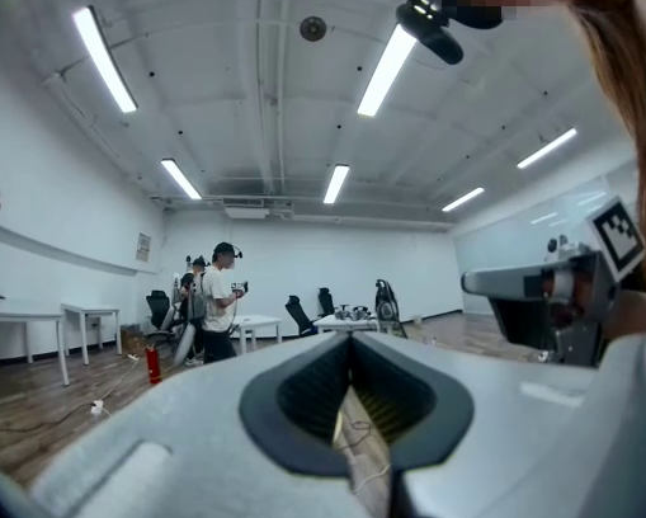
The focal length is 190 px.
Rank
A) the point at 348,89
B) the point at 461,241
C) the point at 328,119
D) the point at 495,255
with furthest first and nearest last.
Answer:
the point at 461,241 → the point at 495,255 → the point at 328,119 → the point at 348,89

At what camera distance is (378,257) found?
174.85 inches

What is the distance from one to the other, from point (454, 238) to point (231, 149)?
19.140 feet

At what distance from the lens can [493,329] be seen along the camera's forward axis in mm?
2637

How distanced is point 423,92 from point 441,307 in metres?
4.847

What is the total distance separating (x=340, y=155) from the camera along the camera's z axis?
3116mm

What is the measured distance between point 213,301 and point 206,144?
2.462 m

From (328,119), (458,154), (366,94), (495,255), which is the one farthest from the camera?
(495,255)

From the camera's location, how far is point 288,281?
13.242 ft

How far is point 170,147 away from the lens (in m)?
2.297

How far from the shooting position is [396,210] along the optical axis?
4405 millimetres

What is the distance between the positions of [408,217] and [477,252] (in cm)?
206.6

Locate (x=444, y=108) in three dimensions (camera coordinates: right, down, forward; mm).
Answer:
(1745, -2165, 1948)

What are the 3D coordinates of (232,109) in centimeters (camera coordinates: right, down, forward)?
(-120.1, -186.5, 192.4)

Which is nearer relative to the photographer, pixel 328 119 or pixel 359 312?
pixel 359 312

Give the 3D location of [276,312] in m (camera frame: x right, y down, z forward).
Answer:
(-0.971, 1.120, 3.904)

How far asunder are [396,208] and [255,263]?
3.535m

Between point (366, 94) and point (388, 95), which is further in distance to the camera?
point (388, 95)

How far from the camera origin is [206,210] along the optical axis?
392.4cm

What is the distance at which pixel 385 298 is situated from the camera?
1.736 metres

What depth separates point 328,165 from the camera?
11.089ft

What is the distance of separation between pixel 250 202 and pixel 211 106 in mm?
1964
